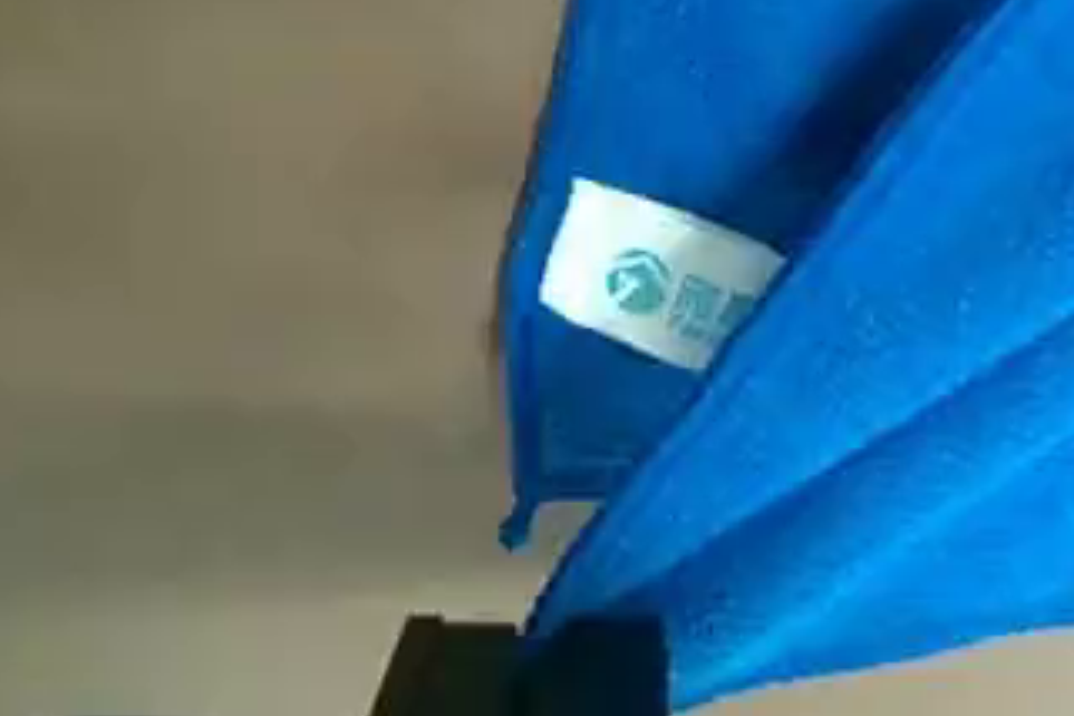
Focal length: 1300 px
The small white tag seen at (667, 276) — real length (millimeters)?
31 mm.

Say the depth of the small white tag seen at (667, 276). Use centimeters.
19.1 cm.

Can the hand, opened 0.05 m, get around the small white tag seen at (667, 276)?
Yes.

